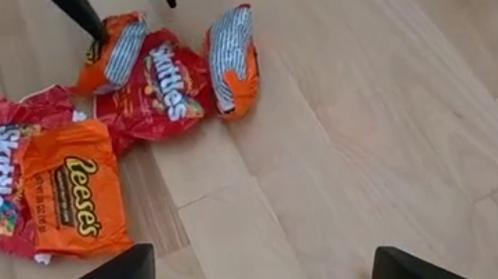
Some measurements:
- How far must the end effector move forward until its tips are level with the orange pack at 112,54?
- 164 mm in the pointing direction.
- Gripper needs to face the orange pack at 112,54. What's the shift across and up/down?
- Translate 75 mm to the left and 35 mm up.
